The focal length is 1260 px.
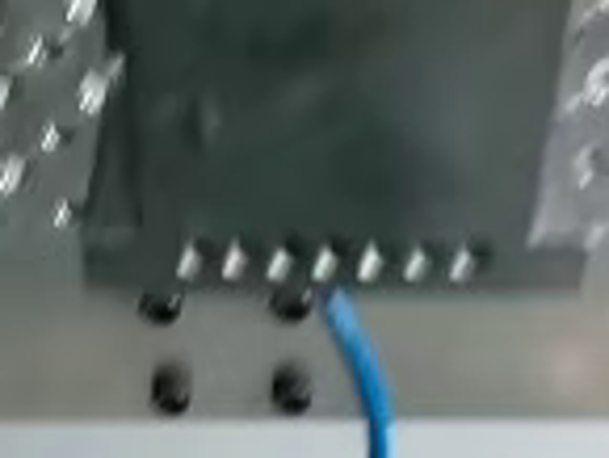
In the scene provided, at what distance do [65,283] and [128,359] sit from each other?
0.027 meters

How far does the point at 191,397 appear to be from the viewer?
12.01 inches

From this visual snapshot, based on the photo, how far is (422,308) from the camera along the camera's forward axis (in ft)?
0.951

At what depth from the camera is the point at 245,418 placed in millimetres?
309

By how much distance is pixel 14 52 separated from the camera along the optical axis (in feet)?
0.814

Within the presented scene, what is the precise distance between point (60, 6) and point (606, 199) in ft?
0.394

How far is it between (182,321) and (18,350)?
41mm

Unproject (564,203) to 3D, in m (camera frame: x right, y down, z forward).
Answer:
(0.055, -0.005, 0.275)

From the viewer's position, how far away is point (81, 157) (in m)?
0.263

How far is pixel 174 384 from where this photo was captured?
0.992 feet

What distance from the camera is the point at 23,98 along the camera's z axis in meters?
0.254

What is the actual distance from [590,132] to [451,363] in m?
0.067

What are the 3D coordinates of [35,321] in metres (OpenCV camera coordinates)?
(-0.063, 0.021, 0.290)

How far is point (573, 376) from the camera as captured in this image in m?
0.304

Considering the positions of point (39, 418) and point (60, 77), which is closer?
point (60, 77)

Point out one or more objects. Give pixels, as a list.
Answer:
- blue cable [380, 430]
- dark holder plate [333, 60]
